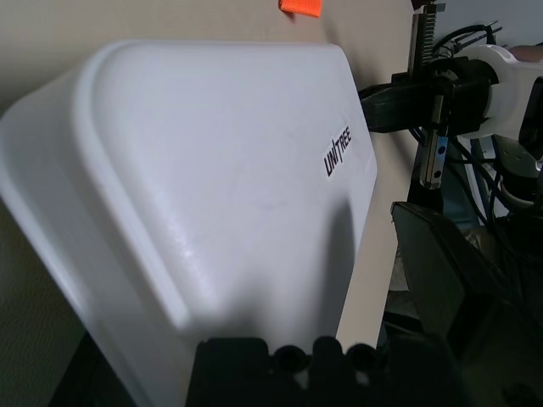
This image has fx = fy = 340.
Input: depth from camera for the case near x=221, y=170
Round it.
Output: ~0.07 metres.
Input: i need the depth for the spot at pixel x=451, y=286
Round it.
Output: ~0.08 metres.
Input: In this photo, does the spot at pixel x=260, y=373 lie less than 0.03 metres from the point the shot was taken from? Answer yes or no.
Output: No.
